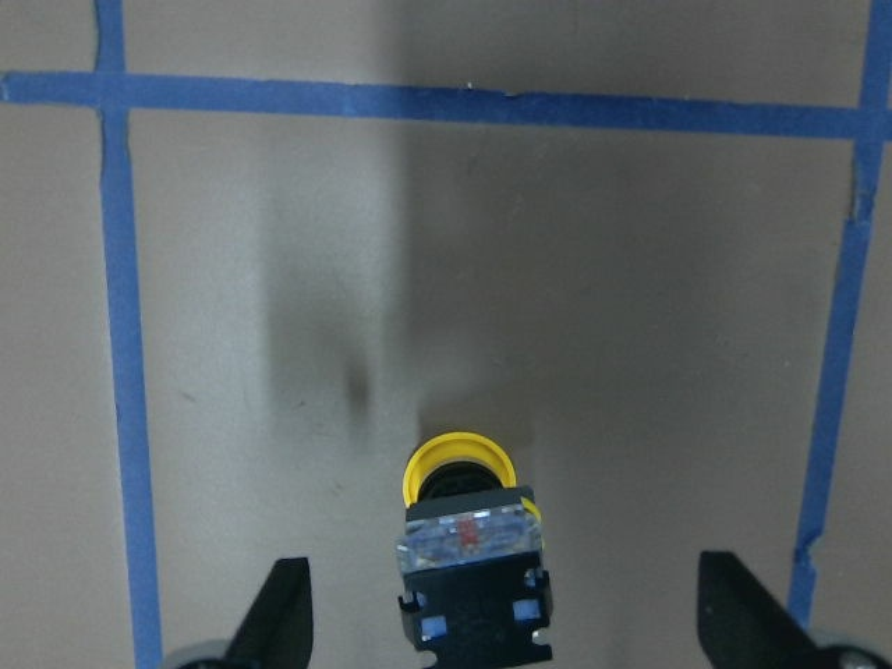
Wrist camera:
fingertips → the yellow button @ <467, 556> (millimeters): 11
